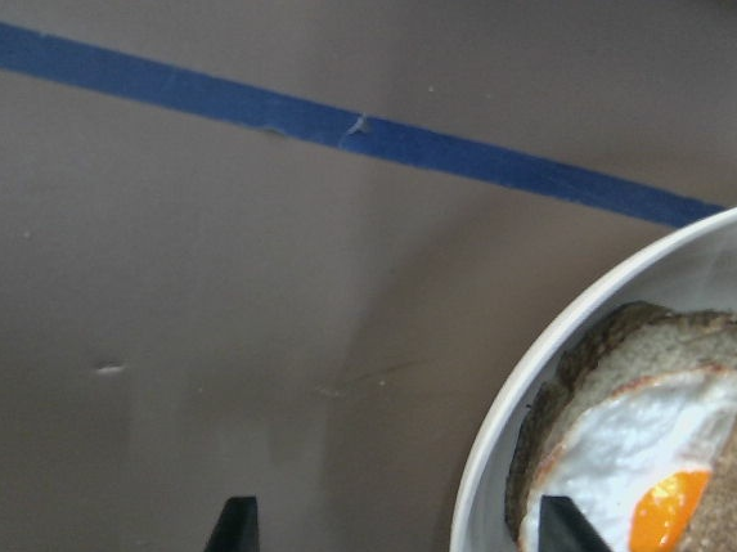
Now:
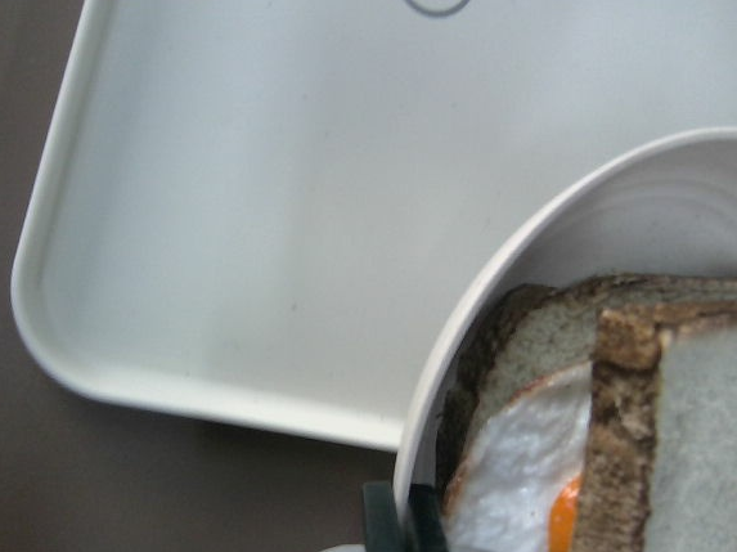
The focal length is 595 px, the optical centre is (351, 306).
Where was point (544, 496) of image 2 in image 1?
moved
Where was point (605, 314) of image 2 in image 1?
moved
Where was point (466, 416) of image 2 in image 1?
moved
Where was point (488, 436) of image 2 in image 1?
moved
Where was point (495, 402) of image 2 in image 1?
moved
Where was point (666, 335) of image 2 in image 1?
out of view
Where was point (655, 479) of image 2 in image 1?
out of view
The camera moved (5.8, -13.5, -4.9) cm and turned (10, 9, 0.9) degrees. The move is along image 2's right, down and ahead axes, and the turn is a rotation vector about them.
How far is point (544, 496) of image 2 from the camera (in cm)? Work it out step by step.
Same point in image 1: it moved, so can't triangulate
Depth by eye: about 16.8 cm
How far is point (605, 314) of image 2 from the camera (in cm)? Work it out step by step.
Same point in image 1: it moved, so can't triangulate
Depth by eye: about 15.6 cm
